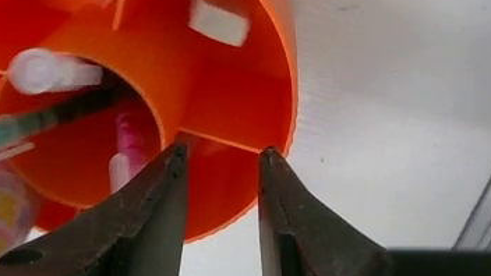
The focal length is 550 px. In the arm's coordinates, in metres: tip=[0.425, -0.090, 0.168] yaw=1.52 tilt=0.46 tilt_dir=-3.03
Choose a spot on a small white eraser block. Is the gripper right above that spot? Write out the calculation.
Small white eraser block: pixel (219, 13)
Where the gripper would land: (253, 23)
Gap right in the picture ≈ -0.009 m
Gap up in the picture ≈ 0.019 m
Picture right, in the arm's axes = (cos(yaw), sin(yaw)) = (cos(1.52), sin(1.52)) = (0.051, 0.999)
Picture up, in the arm's axes = (-sin(yaw), cos(yaw)) = (-0.999, 0.051)
Move = gap right * picture right + gap up * picture up = -0.009 * (0.051, 0.999) + 0.019 * (-0.999, 0.051) = (-0.019, -0.008) m
Goal = tip + move = (0.425, -0.090) + (-0.019, -0.008) = (0.406, -0.098) m
Distance to move = sqrt((-0.019)^2 + (-0.008)^2) = 0.021 m
Lined up (within 0.02 m)? 0.021 >= 0.02, so no
